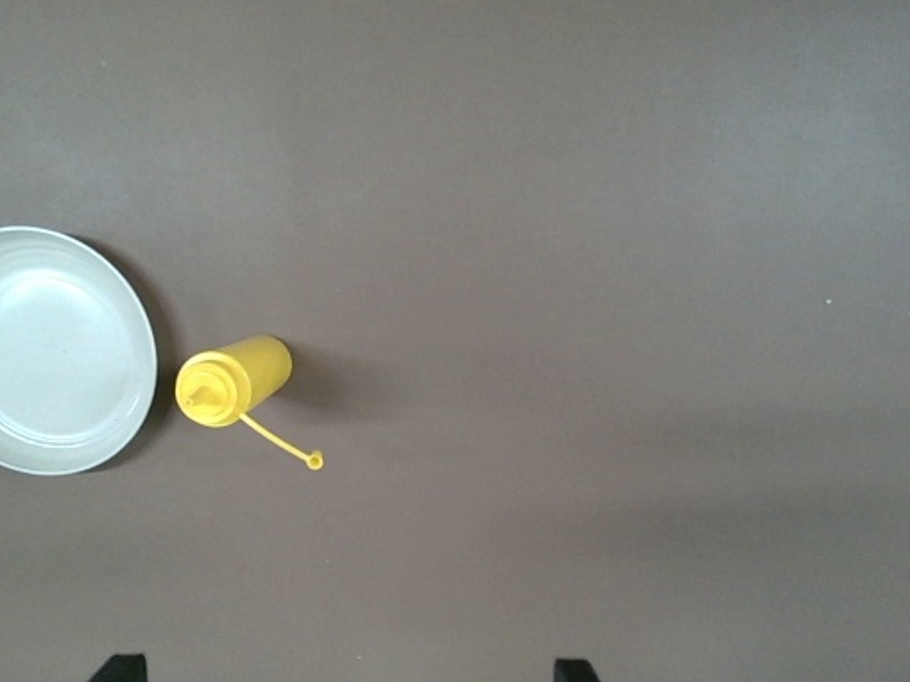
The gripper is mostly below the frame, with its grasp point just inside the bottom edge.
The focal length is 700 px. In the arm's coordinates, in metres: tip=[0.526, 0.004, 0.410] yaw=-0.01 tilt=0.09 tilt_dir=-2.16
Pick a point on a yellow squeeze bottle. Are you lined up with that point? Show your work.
Yellow squeeze bottle: at (221, 383)
Spot straight below the gripper: (409, 398)
Error right in the image ≈ -0.108 m
Error up in the image ≈ 0.034 m
Image right, in the arm's axes = (cos(yaw), sin(yaw)) = (cos(-0.01), sin(-0.01)) = (1.000, -0.010)
Image up, in the arm's axes = (-sin(yaw), cos(yaw)) = (0.010, 1.000)
Move = error right · image right + error up · image up = -0.108 · (1.000, -0.010) + 0.034 · (0.010, 1.000) = (-0.108, 0.035) m
New position = tip + move = (0.526, 0.004) + (-0.108, 0.035) = (0.418, 0.039) m
Length of the move = √((-0.108)² + 0.035²) = 0.114 m
Lined up (within 0.02 m)? 0.114 ≥ 0.02, so no
